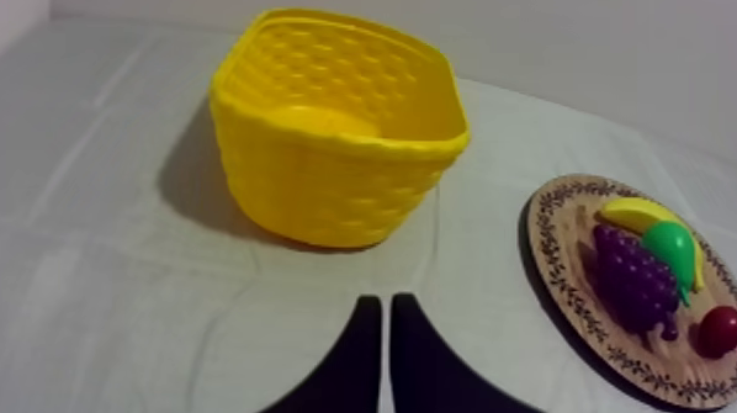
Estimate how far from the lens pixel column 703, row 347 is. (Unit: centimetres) 38.0cm
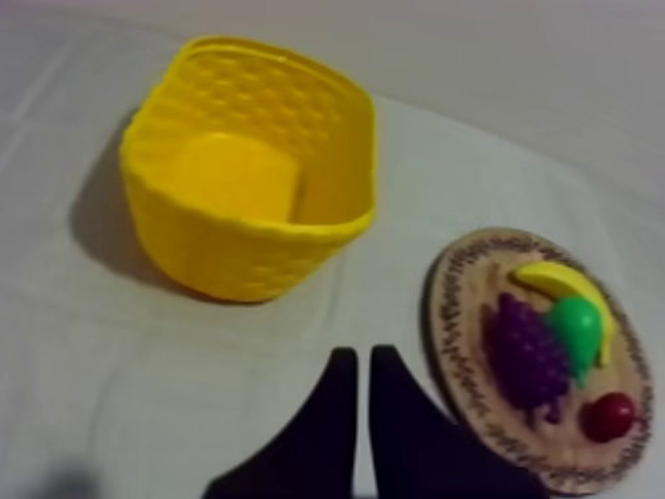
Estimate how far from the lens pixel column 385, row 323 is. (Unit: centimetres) 47.1cm
